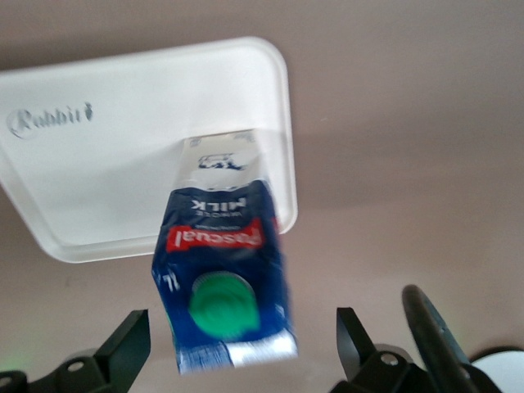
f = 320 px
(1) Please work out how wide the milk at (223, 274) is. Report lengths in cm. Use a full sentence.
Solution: A gripper closing on the milk at (223, 274) needs an opening of about 7.0 centimeters.
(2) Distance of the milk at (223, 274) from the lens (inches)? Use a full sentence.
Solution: The camera is separated from the milk at (223, 274) by 6.4 inches.
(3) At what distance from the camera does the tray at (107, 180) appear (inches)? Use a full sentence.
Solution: The tray at (107, 180) is at a depth of 13.8 inches.
